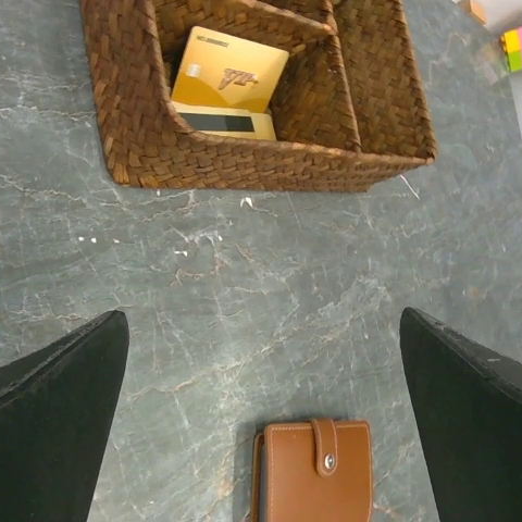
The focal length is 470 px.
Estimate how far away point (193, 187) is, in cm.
31.9
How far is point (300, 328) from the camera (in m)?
0.364
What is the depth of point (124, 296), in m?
0.279
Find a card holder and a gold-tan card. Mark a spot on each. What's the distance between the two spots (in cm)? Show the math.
Card holder: at (313, 467), depth ~ 32.3 cm
Gold-tan card: at (231, 70), depth ~ 32.9 cm
Offset across the image ~ 28.2 cm
Depth offset = 32.9 - 32.3 = 0.6 cm
Straight-line distance = sqrt(offset across the image**2 + depth offset**2) = sqrt(28.2**2 + 0.6**2) = 28.2 cm
